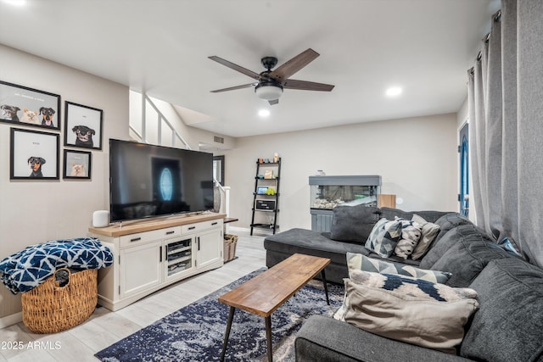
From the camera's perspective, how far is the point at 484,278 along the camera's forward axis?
3.78 feet

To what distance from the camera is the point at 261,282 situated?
6.24 feet

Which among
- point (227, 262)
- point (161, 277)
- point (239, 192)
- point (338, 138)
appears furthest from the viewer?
point (239, 192)

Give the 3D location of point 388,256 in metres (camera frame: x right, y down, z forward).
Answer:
(1.22, 0.79, 2.61)

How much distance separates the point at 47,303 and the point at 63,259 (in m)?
0.36

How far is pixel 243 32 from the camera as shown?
6.55ft

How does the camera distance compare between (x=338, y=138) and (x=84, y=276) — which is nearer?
(x=84, y=276)

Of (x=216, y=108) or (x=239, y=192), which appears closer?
(x=216, y=108)

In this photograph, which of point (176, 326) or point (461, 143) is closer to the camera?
point (176, 326)

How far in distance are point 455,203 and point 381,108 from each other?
79.2 inches

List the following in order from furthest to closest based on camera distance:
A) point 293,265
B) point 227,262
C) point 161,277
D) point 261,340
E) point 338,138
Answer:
point 338,138
point 227,262
point 161,277
point 293,265
point 261,340

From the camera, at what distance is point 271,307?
1.52 metres

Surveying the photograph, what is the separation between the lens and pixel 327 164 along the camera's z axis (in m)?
5.31

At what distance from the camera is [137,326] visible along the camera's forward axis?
215cm

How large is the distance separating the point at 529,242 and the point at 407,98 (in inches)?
111

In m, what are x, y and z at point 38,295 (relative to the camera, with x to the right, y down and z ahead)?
(-1.89, 0.93, 2.02)

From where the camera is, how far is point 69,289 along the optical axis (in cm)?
212

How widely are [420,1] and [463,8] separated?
343 mm

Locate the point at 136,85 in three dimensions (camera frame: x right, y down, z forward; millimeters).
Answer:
(-1685, -1194, 3096)

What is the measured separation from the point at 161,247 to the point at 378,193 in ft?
12.1

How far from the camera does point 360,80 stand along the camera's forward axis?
9.53 ft

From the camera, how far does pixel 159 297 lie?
270cm

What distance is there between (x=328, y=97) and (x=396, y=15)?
1.69 meters
